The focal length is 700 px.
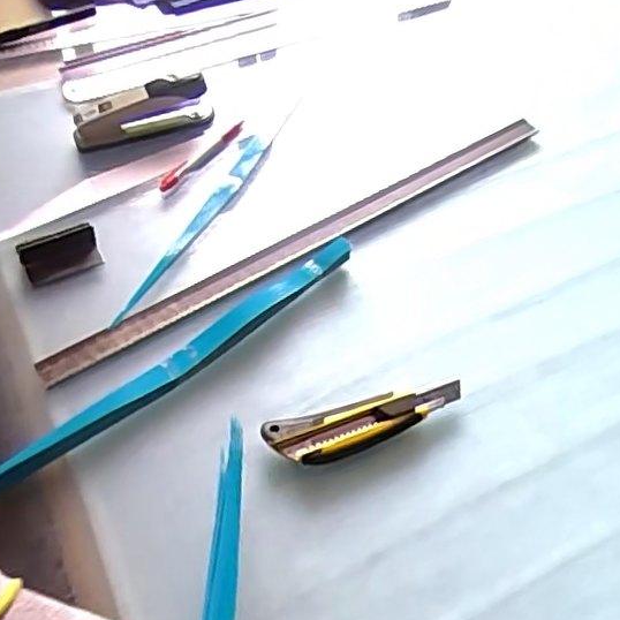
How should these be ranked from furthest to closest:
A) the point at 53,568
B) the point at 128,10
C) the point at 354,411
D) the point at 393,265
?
the point at 128,10 → the point at 393,265 → the point at 354,411 → the point at 53,568

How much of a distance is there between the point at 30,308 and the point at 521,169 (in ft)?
1.673

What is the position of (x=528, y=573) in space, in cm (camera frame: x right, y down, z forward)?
(15.6, 18.8, 52.6)

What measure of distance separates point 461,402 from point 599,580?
156 mm

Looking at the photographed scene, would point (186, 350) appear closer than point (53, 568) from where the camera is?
No

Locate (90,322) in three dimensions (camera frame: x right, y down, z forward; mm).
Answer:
(-186, 10, 582)

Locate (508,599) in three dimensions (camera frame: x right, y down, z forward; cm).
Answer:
(13.9, 20.3, 51.5)

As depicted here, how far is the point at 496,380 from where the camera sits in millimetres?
605

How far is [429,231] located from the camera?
680 mm

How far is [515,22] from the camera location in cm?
99.0

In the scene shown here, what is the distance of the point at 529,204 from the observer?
0.712 metres

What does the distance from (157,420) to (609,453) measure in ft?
1.190

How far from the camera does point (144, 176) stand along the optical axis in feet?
2.205

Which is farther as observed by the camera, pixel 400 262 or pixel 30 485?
pixel 400 262

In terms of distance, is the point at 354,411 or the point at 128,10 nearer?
the point at 354,411

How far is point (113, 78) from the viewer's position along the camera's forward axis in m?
0.759

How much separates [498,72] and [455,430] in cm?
61.5

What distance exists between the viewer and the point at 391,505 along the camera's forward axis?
0.545 m

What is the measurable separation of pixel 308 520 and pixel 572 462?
0.217 m

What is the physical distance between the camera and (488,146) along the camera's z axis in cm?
75.0

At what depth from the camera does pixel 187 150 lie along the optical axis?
0.705 metres

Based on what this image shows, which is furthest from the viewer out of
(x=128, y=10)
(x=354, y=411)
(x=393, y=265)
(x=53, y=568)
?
(x=128, y=10)

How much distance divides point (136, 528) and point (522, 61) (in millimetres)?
810
